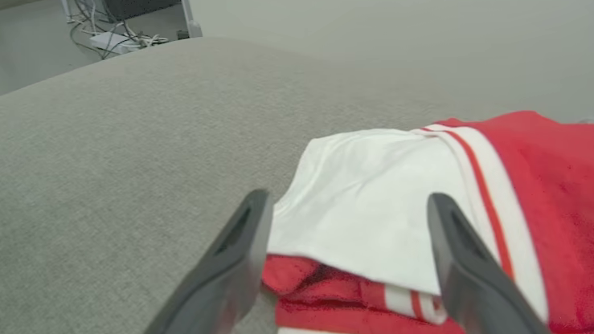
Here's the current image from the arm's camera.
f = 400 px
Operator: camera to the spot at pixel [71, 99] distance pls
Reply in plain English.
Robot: 16.6 in or so.
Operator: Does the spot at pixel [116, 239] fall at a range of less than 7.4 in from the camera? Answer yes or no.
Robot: no
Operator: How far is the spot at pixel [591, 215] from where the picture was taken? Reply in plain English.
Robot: The camera is 4.9 in from the spot at pixel [591, 215].
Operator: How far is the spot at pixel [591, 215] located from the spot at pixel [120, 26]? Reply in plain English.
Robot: Straight line: 80.3 in.
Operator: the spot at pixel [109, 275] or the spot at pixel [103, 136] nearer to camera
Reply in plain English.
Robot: The spot at pixel [109, 275] sits closer.
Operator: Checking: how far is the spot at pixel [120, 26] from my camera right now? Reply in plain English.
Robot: Depth: 73.2 in.
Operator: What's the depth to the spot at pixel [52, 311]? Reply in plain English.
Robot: The depth is 8.0 in.
